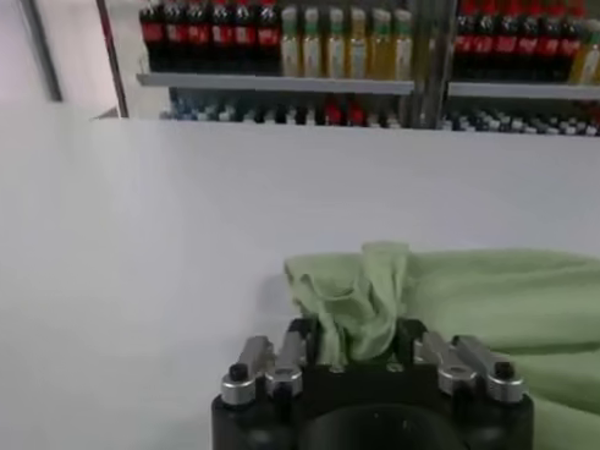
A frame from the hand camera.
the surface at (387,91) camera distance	51.1 inches.
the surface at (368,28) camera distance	49.5 inches.
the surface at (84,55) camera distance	79.3 inches.
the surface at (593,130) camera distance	52.4 inches.
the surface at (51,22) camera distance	76.6 inches.
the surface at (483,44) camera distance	48.6 inches.
